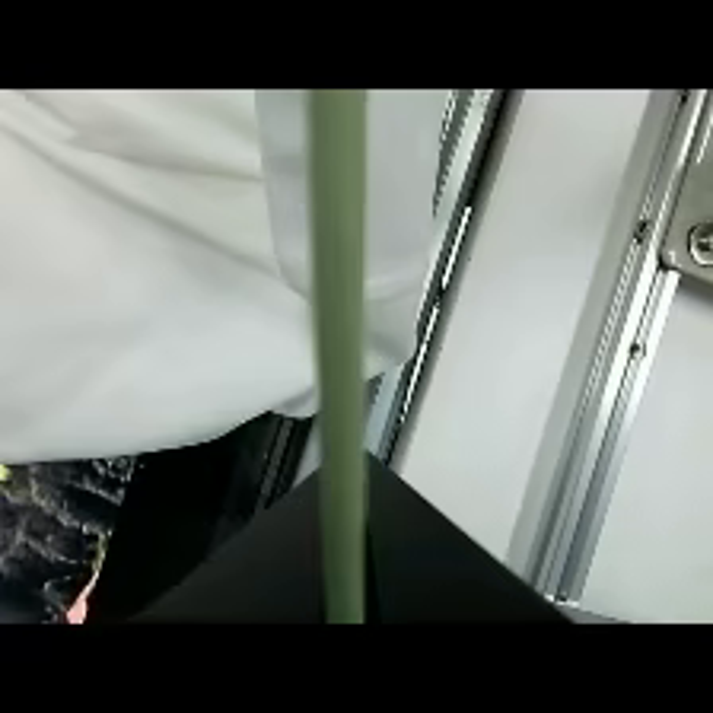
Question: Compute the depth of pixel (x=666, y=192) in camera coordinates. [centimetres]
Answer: About 33.7 cm.

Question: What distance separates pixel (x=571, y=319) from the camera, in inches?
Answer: About 13.6 in.

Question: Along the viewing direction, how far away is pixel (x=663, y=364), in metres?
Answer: About 0.350 m.

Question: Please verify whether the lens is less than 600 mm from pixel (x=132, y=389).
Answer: Yes.

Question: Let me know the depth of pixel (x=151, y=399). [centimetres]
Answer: About 27.7 cm.

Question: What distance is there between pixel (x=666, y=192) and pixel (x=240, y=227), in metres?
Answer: About 0.189 m.

